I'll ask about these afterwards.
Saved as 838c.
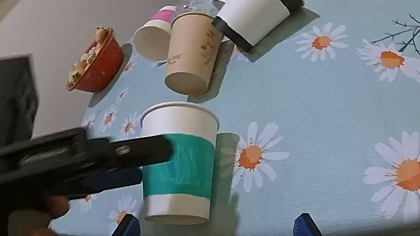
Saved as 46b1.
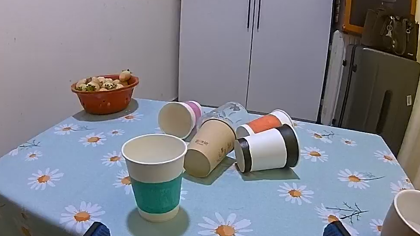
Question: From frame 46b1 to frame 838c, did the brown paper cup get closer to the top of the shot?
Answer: yes

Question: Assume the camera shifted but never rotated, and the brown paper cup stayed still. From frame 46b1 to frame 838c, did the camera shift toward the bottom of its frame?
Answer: yes

